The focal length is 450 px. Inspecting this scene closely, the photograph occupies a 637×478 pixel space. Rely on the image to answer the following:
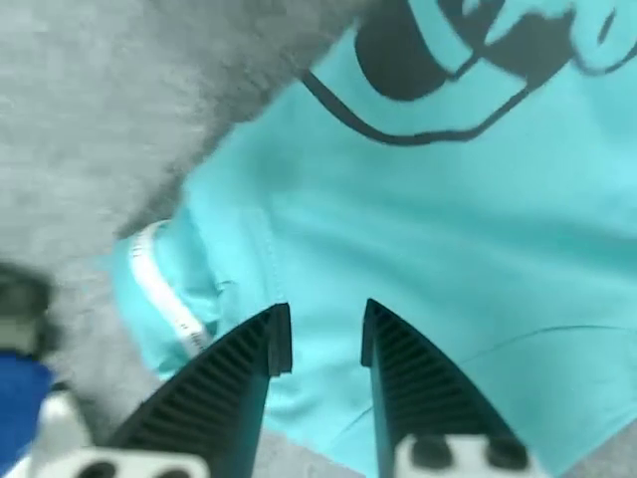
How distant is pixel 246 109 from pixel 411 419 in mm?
118

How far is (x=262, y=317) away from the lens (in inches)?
4.84

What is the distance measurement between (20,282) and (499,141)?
0.631 ft

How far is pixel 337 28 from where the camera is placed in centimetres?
14.9

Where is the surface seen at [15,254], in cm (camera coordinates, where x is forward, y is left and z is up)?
(18.3, 12.2, -0.6)

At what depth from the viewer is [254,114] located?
16.0 cm

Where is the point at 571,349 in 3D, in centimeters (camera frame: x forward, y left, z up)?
(19.0, -10.8, -4.6)

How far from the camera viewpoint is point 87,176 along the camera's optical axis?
170mm

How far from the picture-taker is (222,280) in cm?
17.8

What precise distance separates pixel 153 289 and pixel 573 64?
17.3 centimetres

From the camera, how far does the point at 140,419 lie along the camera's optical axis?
0.085m

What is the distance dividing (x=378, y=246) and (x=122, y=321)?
11.4 centimetres

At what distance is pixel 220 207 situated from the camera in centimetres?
17.0

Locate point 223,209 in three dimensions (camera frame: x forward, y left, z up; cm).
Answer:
(17.0, 3.5, 1.2)

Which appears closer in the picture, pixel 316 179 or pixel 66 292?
pixel 316 179

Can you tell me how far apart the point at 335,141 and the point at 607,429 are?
180 mm

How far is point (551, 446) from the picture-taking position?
206 mm

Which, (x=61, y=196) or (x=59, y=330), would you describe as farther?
(x=59, y=330)

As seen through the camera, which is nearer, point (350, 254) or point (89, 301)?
point (350, 254)

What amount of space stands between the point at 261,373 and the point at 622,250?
0.494 ft

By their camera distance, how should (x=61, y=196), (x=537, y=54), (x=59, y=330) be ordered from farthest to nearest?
(x=59, y=330)
(x=61, y=196)
(x=537, y=54)

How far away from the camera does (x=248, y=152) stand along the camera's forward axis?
0.165 meters

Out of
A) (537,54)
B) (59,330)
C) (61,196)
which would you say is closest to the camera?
(537,54)
